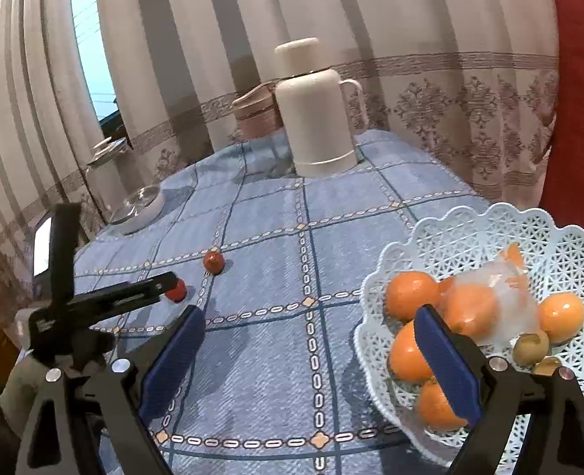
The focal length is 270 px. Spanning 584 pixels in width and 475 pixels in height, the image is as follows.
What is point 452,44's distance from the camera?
0.495 metres

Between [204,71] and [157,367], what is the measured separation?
638 mm

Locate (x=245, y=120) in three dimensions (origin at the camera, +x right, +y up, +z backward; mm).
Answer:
(-87, 211, -461)

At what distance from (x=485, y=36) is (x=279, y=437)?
920mm

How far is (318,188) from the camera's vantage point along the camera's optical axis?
1.379ft

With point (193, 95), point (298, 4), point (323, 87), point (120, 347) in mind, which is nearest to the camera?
point (120, 347)

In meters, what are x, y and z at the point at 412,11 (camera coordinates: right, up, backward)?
(0.295, 0.568, -0.461)

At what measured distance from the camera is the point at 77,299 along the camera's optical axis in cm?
15.6

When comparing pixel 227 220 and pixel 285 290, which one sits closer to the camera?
pixel 285 290

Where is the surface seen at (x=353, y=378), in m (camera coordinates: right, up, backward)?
(0.043, -0.102, -0.177)

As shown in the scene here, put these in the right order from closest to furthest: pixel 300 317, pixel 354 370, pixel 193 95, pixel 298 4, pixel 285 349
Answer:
pixel 354 370
pixel 285 349
pixel 300 317
pixel 298 4
pixel 193 95

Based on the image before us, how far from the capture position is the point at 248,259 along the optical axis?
0.335m

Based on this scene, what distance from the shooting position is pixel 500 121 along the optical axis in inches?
22.11

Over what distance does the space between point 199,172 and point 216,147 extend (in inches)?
2.93

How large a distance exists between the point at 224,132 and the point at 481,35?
0.750m

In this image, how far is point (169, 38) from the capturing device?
0.514 metres

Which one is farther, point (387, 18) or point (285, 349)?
point (387, 18)

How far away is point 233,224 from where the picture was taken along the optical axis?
1.348 ft

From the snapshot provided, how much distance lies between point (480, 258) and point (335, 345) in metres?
0.149

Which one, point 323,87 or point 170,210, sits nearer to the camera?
point 323,87

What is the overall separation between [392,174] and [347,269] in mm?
211

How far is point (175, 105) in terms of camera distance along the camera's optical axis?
0.624 metres

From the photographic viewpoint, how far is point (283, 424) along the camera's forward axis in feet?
0.522
